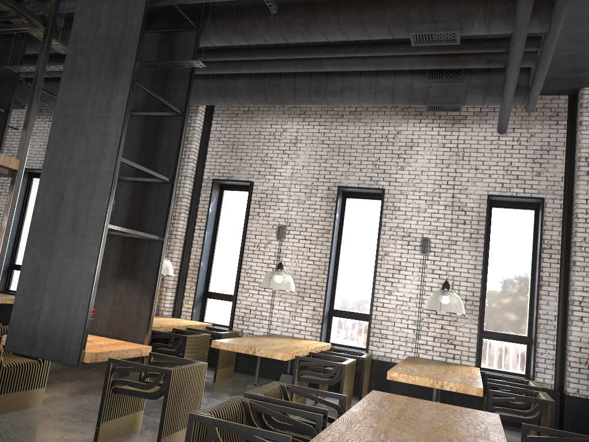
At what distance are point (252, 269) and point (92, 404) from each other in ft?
12.8

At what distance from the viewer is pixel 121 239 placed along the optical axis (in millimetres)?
5608

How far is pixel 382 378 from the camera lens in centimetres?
792

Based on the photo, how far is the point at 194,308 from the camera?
9177 mm

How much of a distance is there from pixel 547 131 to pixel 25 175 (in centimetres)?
1044

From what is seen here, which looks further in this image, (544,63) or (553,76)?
(553,76)

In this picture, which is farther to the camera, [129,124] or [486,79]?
[486,79]

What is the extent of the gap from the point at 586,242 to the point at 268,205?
5005mm

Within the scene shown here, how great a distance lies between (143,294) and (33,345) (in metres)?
1.17

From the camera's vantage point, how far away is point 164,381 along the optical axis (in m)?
4.34

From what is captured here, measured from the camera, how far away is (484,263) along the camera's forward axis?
774 centimetres

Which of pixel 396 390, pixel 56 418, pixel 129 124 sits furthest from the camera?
pixel 396 390

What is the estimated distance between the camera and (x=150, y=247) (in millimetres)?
5469

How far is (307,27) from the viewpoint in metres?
5.57

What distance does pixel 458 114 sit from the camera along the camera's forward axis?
8363 millimetres

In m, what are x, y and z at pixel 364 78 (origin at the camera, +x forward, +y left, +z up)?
(7.18, -0.98, 1.86)

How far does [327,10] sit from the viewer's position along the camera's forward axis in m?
5.40

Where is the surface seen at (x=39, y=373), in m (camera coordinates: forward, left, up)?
(5.23, 2.61, -1.67)

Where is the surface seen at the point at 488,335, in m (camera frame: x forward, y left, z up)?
(7.80, -2.96, -1.91)

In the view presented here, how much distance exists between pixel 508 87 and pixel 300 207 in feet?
13.0

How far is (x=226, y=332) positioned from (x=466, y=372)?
358cm

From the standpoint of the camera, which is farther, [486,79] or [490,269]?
[490,269]

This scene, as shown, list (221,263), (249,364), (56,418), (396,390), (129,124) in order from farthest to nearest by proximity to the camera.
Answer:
(221,263)
(249,364)
(396,390)
(129,124)
(56,418)
